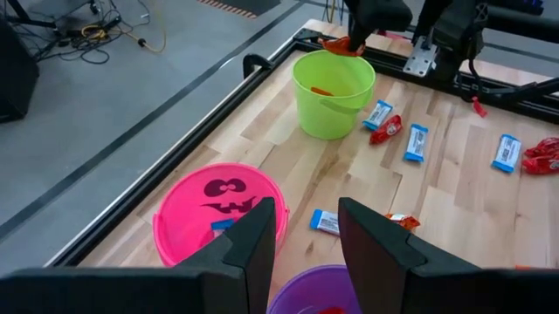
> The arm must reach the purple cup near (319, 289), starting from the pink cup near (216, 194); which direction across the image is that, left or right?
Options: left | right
right
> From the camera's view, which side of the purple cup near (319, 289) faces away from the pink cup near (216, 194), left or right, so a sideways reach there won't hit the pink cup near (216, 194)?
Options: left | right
right
